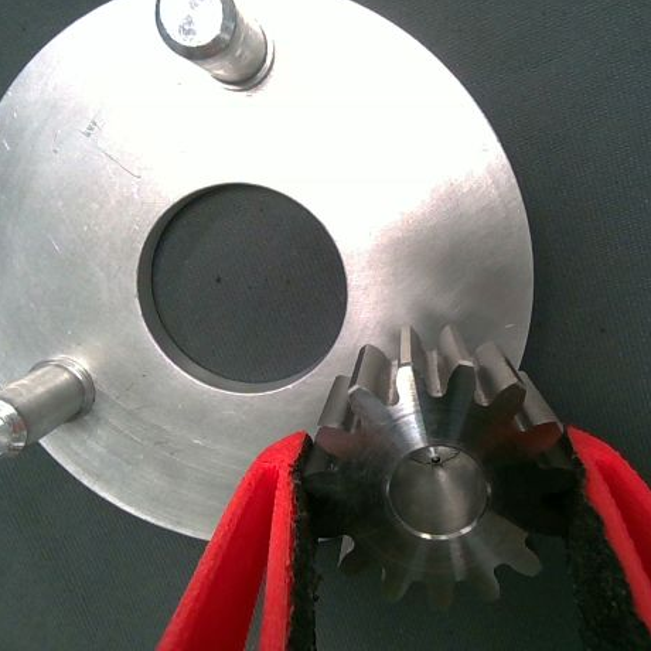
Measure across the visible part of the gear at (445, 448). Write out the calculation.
Real size: about 4.4 cm
Opposite edges: (391, 597), (484, 345)
Apparent size = sqrt((484 - 391)^2 + (597 - 345)^2) = 269 px
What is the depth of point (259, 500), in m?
0.08
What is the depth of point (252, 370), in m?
0.14
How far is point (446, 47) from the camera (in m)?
0.12
